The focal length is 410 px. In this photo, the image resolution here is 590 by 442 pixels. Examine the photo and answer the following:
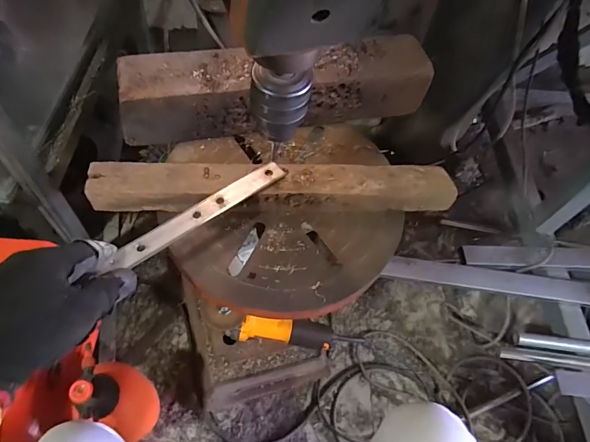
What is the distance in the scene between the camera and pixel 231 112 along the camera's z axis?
541 millimetres

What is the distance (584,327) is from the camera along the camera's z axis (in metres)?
0.982

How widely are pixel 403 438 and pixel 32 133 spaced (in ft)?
2.707

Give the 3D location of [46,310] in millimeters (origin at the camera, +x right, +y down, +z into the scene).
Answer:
(-211, 76, 338)

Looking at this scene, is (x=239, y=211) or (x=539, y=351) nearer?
(x=239, y=211)

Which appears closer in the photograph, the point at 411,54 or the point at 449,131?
the point at 411,54

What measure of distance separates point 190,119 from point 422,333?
33.29 inches

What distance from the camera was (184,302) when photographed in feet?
3.433

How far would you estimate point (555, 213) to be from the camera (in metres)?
1.052

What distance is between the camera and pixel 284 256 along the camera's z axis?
1.605 feet

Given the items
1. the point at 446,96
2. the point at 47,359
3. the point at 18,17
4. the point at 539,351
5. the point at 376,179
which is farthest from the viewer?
the point at 18,17

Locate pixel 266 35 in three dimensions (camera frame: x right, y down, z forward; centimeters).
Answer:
(-1.9, -12.3, 27.5)

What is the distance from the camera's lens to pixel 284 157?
1.872 ft

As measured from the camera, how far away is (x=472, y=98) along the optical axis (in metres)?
1.126

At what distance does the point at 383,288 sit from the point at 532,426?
0.451 metres

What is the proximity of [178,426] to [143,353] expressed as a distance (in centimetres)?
19.0

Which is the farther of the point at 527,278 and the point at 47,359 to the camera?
the point at 527,278

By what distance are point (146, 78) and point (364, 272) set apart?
352 millimetres

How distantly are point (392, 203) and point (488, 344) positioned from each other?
0.741m

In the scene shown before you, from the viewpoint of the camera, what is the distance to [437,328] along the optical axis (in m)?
1.103

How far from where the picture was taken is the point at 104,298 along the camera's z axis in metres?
0.367

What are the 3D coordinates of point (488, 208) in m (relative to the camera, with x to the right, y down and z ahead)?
(0.636, -0.043, 1.418)

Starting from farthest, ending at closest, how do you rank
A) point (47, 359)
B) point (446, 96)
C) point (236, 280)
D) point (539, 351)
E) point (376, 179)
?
point (446, 96), point (539, 351), point (376, 179), point (236, 280), point (47, 359)
